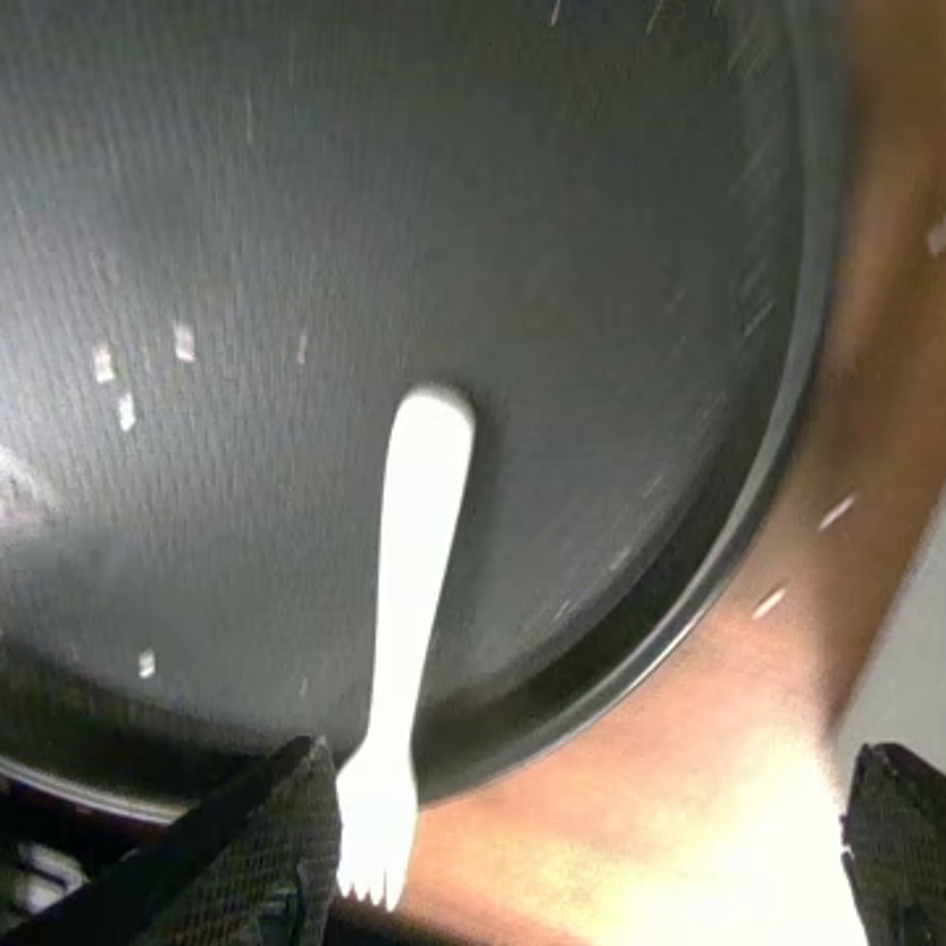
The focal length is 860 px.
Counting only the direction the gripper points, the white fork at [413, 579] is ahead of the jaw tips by 5 inches.
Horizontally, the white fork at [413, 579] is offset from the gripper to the left.
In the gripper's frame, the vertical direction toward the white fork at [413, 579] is down.
